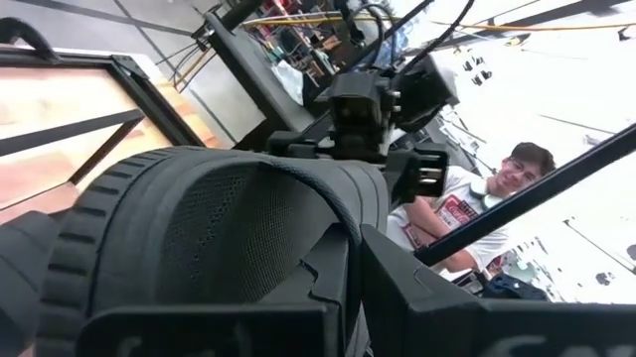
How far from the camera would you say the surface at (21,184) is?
Estimated at 38.3 centimetres.

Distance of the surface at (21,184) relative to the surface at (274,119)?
The distance is about 67.0 centimetres.

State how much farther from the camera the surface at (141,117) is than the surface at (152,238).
Close to 27.0 centimetres.

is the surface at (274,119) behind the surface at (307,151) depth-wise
yes

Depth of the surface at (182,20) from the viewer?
357.0 centimetres, roughly.

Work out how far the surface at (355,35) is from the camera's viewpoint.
The camera is 114.1 centimetres from the surface at (355,35).

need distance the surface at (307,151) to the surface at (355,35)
Around 96.0 centimetres.

